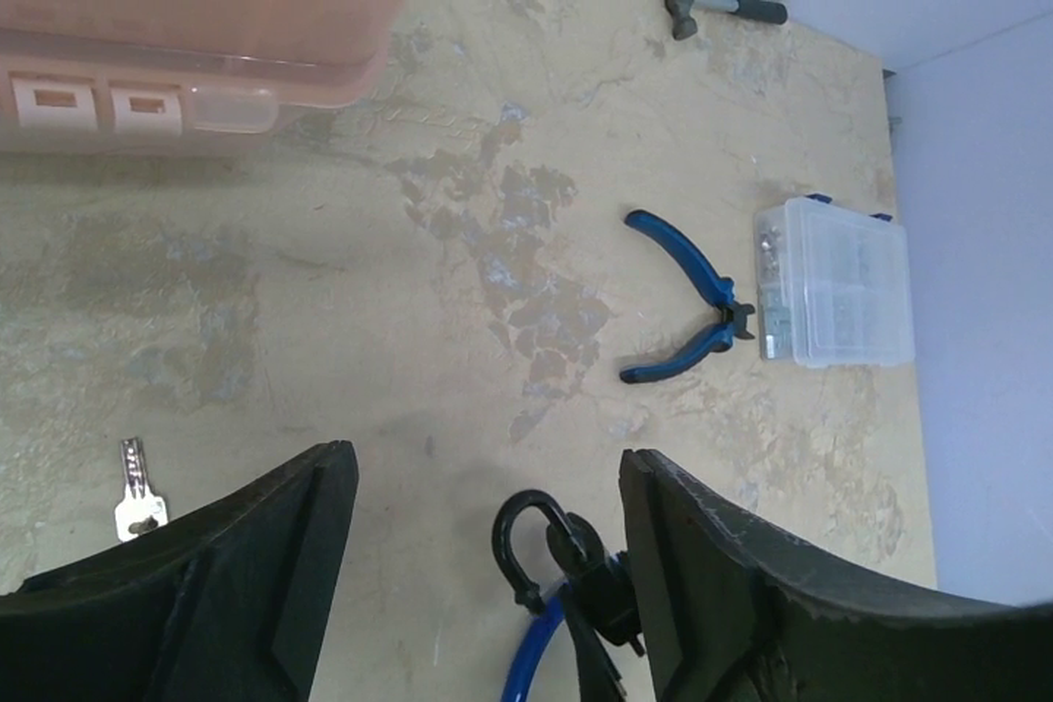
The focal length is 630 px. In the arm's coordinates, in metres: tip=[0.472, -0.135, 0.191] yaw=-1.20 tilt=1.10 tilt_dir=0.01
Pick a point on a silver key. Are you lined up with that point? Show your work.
Silver key: pixel (142, 508)
Where the gripper would land if lowered straight down: (279, 451)
Error right in the picture: about -0.053 m
Error up in the picture: about -0.023 m
Picture right, in the arm's axes = (cos(yaw), sin(yaw)) = (cos(-1.20), sin(-1.20)) = (0.362, -0.932)
Picture up, in the arm's axes = (-sin(yaw), cos(yaw)) = (0.932, 0.362)
Move = error right * picture right + error up * picture up = -0.053 * (0.362, -0.932) + (-0.023) * (0.932, 0.362) = (-0.041, 0.041) m
New position = tip + move = (0.472, -0.135) + (-0.041, 0.041) = (0.431, -0.094) m
Length of the move = sqrt((-0.041)^2 + 0.041^2) = 0.058 m
Lined up (within 0.02 m)? 0.058 >= 0.02, so no
